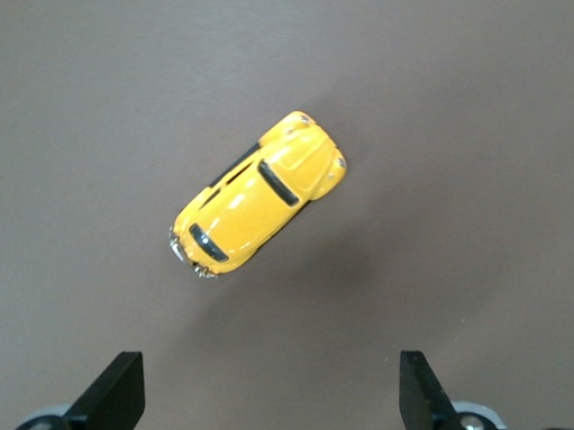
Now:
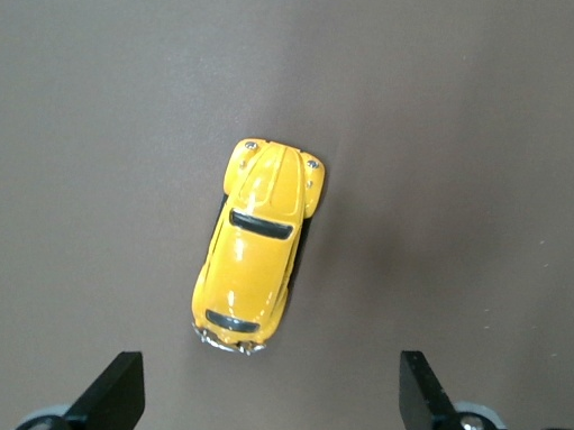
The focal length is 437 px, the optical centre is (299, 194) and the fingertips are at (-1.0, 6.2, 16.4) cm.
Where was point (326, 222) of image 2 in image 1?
[321, 211]
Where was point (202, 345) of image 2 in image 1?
[167, 248]
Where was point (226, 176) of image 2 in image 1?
[269, 132]
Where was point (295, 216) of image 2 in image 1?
[305, 193]
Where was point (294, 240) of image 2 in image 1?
[294, 211]
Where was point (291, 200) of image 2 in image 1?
[310, 179]
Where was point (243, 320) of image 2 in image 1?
[217, 246]
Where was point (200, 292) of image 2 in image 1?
[197, 207]
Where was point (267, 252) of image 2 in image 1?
[270, 206]
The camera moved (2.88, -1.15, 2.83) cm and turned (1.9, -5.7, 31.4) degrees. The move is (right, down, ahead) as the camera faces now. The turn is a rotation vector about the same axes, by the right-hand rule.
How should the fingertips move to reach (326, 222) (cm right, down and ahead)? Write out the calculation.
In image 1: (321, 211)
Lens distortion: small
With the camera's turn undone = (321, 211) rotated by (-1.9, 5.7, -31.4) degrees = (372, 199)
Disparity in x = 372 - 326 = 46 px
Pixels from centre = 372 - 299 = 73 px
Depth = (focal length * move right - pixels from centre * move ahead) / disparity = (437 * 2.88 - 73 * 2.83) / 46 = (1258.56 - 206.59) / 46 = 1051.97 / 46 = 22.9 cm
Right of the camera = (x - centre x) * depth / focal length = (326 - 299) * 22.9 / 437 = 1.4 cm
Down from the camera = (y - centre y) * depth / focal length = (222 - 194) * 22.9 / 437 = 1.5 cm
From the fingertips = (right, down, depth) - fingertips = (1.4, 1.5, 22.9) - (-1.0, 6.2, 16.4) = (2.4, -4.7, 6.5) cm
If I closed now, would that point be between the fingertips? no
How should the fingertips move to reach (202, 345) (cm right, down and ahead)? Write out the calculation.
In image 1: (167, 248)
Lens distortion: small
With the camera's turn undone = (167, 248) rotated by (-1.9, 5.7, -31.4) degrees = (261, 310)
Disparity in x = 261 - 202 = 59 px
Pixels from centre = 261 - 299 = -38 px
Depth = (focal length * move right - pixels from centre * move ahead) / disparity = (437 * 2.88 - (-38) * 2.83) / 59 = (1258.56 - (-107.54)) / 59 = 1366.1 / 59 = 23.2 cm
Right of the camera = (x - centre x) * depth / focal length = (202 - 299) * 23.2 / 437 = -5.1 cm
Down from the camera = (y - centre y) * depth / focal length = (345 - 194) * 23.2 / 437 = 8.0 cm
From the fingertips = (right, down, depth) - fingertips = (-5.1, 8.0, 23.2) - (-1.0, 6.2, 16.4) = (-4.1, 1.8, 6.8) cm
If I closed now, would that point be between the fingertips? no
